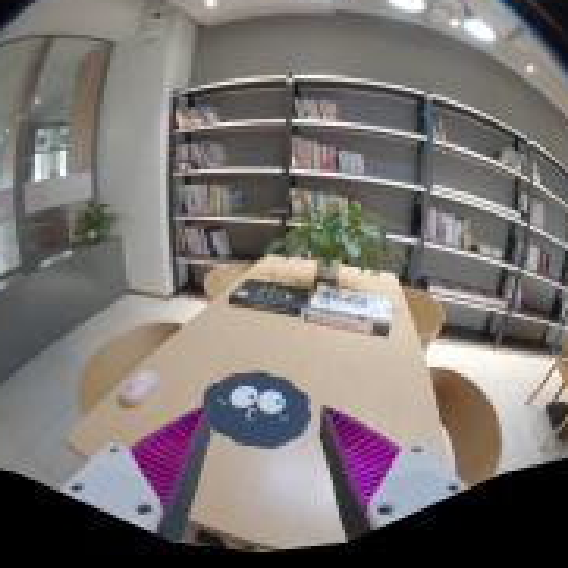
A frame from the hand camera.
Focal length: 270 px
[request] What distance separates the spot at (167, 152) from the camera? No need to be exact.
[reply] 7ft.
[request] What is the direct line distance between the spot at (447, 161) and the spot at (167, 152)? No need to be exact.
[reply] I'd say 8ft.
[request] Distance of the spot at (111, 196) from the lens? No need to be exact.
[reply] It's roughly 8ft from the lens.
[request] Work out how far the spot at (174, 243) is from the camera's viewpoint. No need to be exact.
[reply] Roughly 8ft.
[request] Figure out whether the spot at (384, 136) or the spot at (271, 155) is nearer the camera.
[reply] The spot at (384, 136) is closer.
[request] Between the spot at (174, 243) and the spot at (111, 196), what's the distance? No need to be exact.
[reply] Around 3ft.
